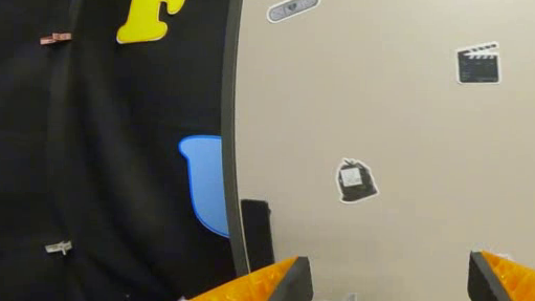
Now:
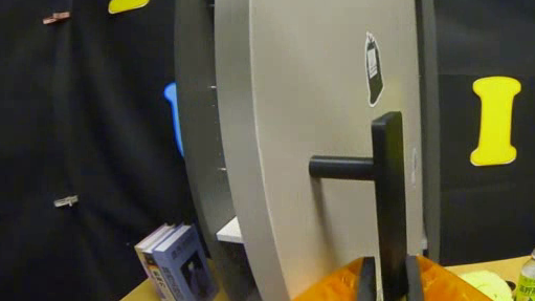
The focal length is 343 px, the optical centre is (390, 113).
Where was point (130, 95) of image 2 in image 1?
[135, 140]
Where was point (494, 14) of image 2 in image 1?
out of view
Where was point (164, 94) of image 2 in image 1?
[180, 145]
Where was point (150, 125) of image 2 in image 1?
[156, 175]
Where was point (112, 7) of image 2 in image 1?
[121, 36]
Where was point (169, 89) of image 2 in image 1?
[194, 140]
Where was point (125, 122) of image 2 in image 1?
[130, 170]
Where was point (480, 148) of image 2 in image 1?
hidden
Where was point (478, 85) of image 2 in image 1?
hidden
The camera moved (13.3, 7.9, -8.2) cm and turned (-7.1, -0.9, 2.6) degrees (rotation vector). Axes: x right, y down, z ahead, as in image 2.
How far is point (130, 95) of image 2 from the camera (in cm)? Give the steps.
Same point in image 1: (135, 140)
Lens distortion: too large to triangulate
Depth by eye ≈ 79.0 cm
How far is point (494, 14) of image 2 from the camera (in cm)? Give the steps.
Same point in image 1: out of view, so can't triangulate
Depth by eye ≈ 89.1 cm
